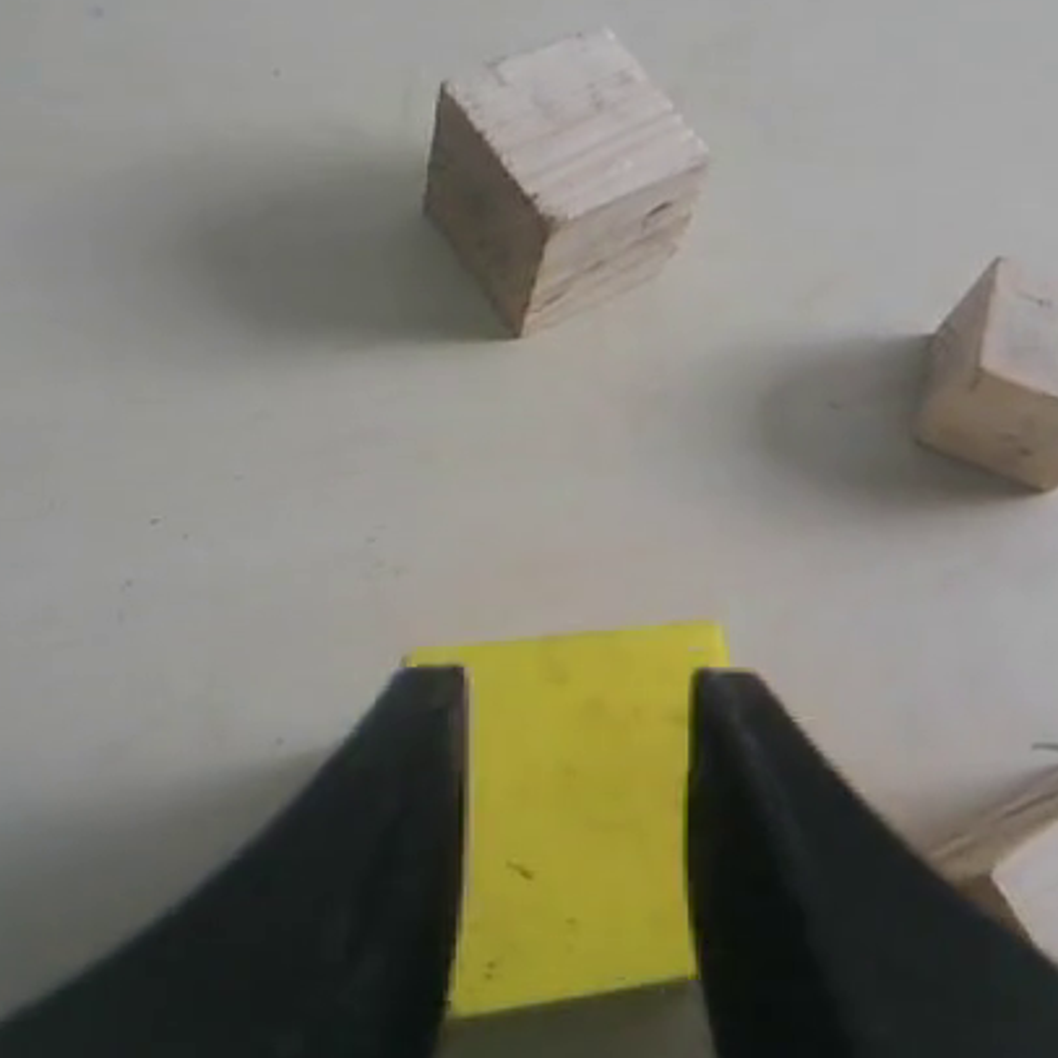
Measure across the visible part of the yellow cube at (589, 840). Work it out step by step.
Real span ≈ 5.9 cm
Edges: (564, 636), (609, 991)
Span in the image = √((609 − 564)² + (991 − 636)²) = 358 px
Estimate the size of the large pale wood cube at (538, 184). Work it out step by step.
Real span ≈ 6.9 cm
Edges: (441, 230), (682, 118)
Span in the image = √((682 − 441)² + (230 − 118)²) = 266 px
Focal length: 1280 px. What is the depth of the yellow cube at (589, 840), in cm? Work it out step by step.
Depth = focal length × real span / span in the image = 1280 × 5.9 / 358 = 21.1 cm
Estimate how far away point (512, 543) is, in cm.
30.6
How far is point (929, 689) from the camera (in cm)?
30.9
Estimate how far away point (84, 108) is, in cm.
34.3
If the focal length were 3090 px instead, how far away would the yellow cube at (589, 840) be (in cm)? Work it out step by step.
Depth = focal length × real span / span in the image = 3090 × 5.9 / 358 = 50.9 cm
